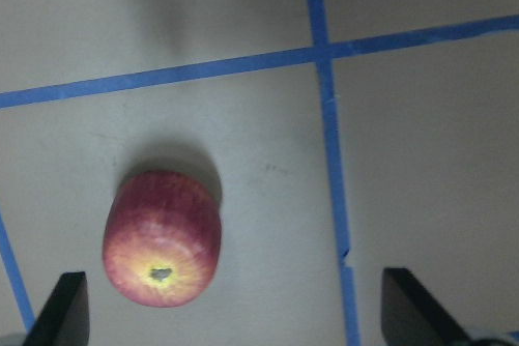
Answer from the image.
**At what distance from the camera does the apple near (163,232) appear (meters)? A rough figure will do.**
It's 0.27 meters away.

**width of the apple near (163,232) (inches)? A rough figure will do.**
Looks like 3 inches.

